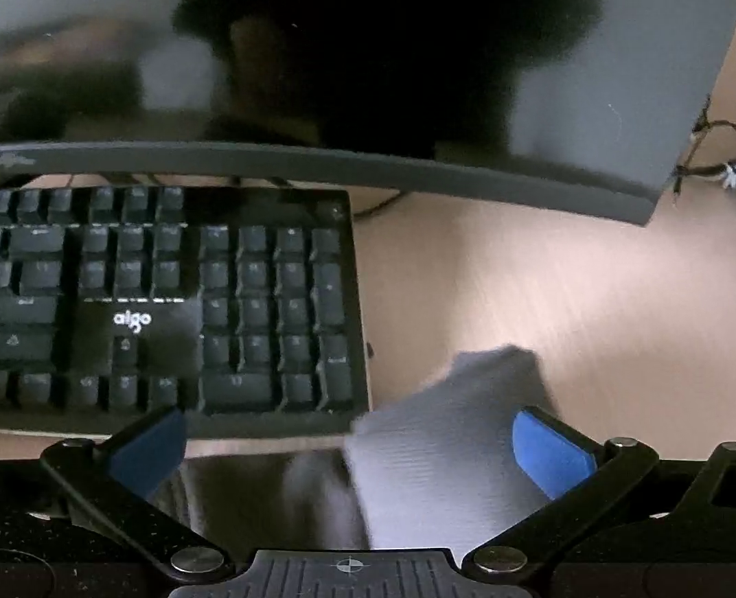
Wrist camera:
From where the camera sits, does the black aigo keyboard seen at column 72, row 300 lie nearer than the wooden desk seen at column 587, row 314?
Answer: yes
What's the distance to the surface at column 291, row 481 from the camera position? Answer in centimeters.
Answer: I'd estimate 21.8 centimeters.
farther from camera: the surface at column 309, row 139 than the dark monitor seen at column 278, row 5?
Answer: yes
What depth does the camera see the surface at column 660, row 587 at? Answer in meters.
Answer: I'd say 0.051 meters.
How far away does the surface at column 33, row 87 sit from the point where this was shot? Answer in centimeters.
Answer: Somewhere near 17.4 centimeters.
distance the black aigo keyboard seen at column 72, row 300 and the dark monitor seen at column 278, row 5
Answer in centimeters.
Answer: That's roughly 16.5 centimeters.
